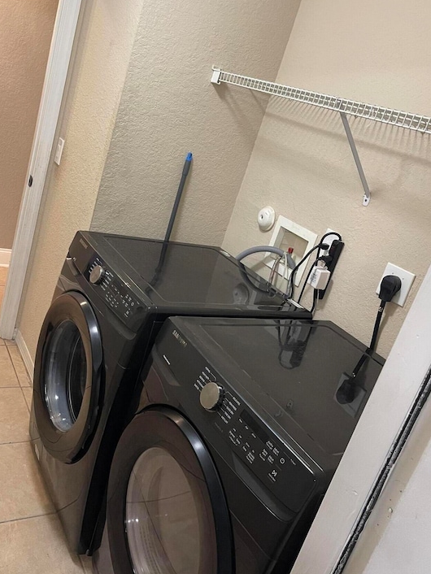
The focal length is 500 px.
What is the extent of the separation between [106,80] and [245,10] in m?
0.57

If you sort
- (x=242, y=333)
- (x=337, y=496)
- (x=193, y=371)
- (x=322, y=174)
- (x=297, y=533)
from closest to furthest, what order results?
(x=337, y=496) → (x=297, y=533) → (x=193, y=371) → (x=242, y=333) → (x=322, y=174)

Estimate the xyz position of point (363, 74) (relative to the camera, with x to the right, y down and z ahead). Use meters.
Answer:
(0.45, -0.65, 1.53)

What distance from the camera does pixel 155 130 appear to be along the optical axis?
5.97 ft

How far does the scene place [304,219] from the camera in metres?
1.72

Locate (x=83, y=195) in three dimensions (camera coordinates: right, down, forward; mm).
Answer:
(-510, -353, 1913)

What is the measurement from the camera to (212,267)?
1.81 m

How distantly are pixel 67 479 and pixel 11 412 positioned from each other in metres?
0.67

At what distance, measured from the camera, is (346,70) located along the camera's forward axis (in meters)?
1.59

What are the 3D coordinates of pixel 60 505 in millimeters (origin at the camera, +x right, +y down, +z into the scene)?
(-486, 685, 1578)

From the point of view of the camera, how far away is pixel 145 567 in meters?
1.20

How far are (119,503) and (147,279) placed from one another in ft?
1.99

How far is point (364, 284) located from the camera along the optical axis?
1499 mm

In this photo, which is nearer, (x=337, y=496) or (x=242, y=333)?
(x=337, y=496)

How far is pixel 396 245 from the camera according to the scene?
1405 millimetres

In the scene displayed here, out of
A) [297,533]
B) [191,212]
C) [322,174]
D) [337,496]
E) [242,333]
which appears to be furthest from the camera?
[191,212]

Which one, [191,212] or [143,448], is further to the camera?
[191,212]

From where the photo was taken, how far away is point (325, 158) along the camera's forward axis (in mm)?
1638

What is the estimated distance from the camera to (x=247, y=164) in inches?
80.1

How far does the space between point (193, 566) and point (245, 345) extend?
0.49 metres

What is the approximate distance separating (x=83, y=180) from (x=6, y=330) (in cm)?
102

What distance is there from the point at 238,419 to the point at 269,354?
1.02 feet

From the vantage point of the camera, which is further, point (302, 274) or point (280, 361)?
point (302, 274)
